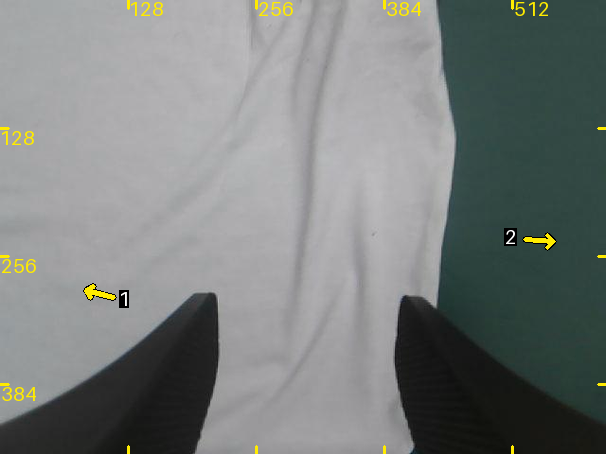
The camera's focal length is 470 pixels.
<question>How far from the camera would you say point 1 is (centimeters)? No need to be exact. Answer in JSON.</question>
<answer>{"value_cm": 32}</answer>
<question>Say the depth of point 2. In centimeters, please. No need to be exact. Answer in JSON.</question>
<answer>{"value_cm": 26}</answer>
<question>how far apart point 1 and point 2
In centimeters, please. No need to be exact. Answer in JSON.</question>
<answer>{"value_cm": 29}</answer>
